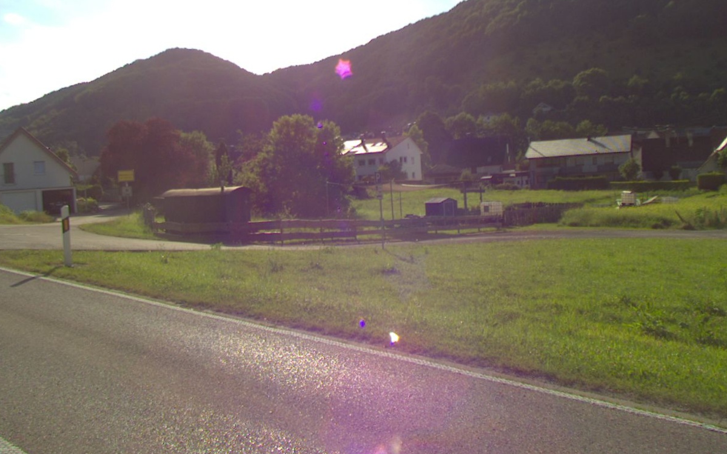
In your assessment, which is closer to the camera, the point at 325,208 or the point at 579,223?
the point at 579,223

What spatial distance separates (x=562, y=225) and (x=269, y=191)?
77.7 feet

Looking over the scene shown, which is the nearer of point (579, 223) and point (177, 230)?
point (177, 230)

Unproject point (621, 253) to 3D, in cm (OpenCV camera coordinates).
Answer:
(812, 79, 1977)

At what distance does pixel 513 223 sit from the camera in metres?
41.1

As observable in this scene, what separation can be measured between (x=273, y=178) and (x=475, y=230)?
2096cm

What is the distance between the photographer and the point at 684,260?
1684 cm

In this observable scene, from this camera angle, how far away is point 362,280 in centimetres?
1259

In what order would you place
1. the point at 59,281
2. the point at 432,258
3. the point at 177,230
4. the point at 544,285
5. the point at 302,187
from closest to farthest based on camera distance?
1. the point at 59,281
2. the point at 544,285
3. the point at 432,258
4. the point at 177,230
5. the point at 302,187

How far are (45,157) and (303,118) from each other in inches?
1070

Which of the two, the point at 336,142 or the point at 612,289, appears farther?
the point at 336,142

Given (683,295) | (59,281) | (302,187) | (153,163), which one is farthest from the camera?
(153,163)

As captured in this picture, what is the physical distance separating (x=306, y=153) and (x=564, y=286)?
39684mm

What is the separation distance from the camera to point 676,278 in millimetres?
12847

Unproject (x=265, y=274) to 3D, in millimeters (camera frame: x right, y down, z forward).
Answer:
(-2205, 1028, 13551)

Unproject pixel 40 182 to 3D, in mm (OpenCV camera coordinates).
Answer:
(-32328, -4321, 58589)

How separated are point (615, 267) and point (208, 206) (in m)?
15.6

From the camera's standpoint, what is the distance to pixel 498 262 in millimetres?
16654

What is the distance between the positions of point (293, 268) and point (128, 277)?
5.19 metres

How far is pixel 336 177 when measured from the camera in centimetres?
5121

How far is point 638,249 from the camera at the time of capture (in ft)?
70.5

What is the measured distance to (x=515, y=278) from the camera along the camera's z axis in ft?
41.5

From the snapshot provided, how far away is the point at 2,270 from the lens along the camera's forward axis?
10.4m
